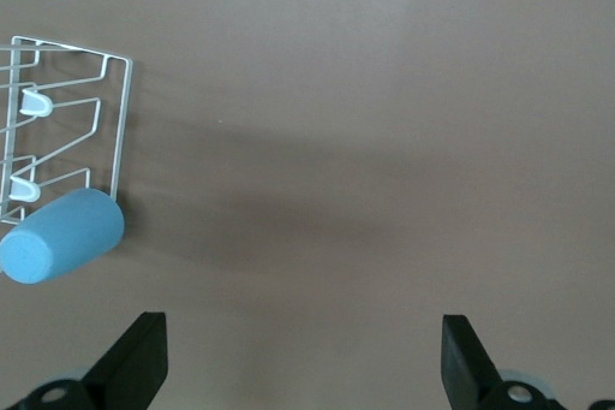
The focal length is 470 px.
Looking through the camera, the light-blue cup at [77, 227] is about 19.1 inches away.
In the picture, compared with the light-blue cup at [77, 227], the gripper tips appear lower.
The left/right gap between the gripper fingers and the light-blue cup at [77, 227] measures 10.3 inches left.
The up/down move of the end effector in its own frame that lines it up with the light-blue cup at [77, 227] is 2.0 inches down.
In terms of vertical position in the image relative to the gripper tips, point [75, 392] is further down.
